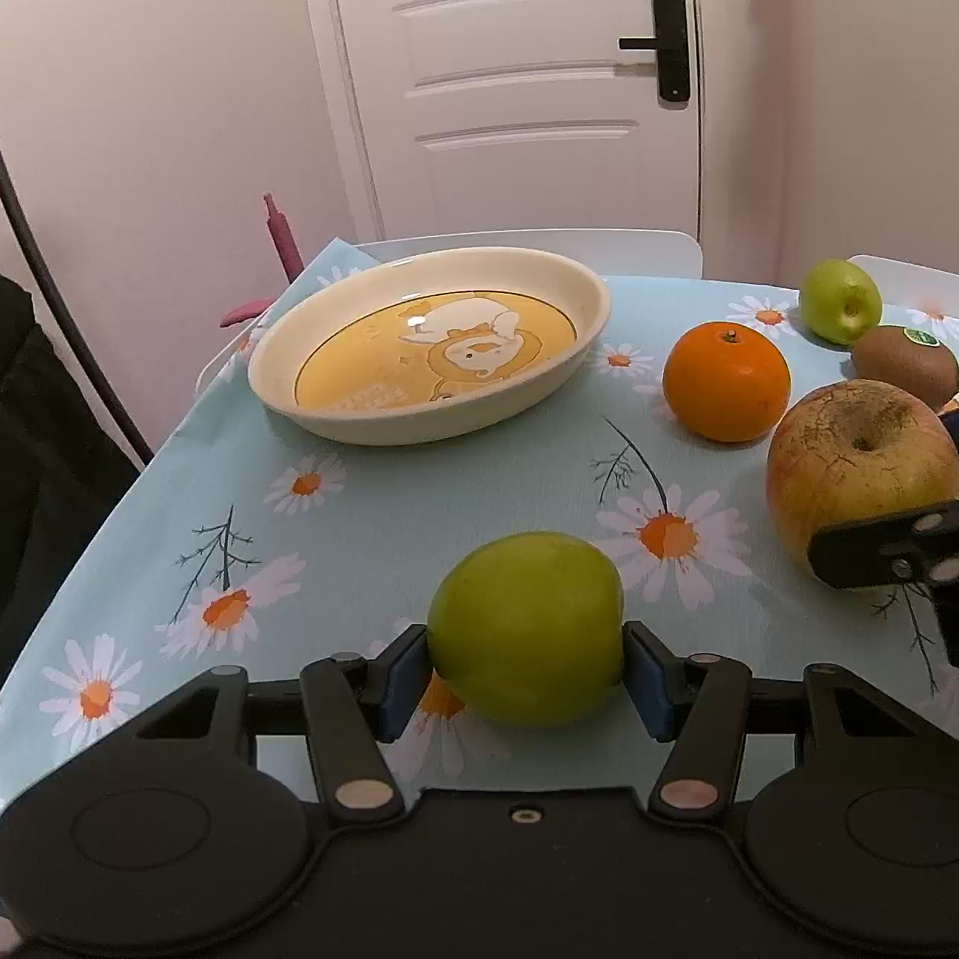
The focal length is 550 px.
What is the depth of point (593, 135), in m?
0.970
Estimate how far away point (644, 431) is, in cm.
24.6
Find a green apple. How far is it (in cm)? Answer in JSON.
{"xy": [524, 620], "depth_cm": 12.4}
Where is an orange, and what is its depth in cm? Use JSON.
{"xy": [724, 381], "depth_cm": 21.2}
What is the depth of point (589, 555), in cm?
13.8
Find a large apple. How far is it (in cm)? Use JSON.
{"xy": [859, 448], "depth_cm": 15.4}
